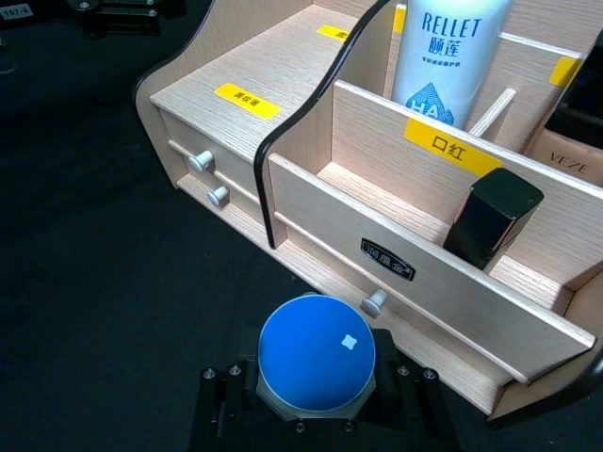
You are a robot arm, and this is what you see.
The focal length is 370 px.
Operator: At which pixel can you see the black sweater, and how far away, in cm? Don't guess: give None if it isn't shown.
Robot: None
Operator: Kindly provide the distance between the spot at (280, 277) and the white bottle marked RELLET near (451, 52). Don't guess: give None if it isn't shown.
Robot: About 16.4 centimetres
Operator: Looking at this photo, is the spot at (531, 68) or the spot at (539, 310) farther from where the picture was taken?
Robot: The spot at (531, 68)
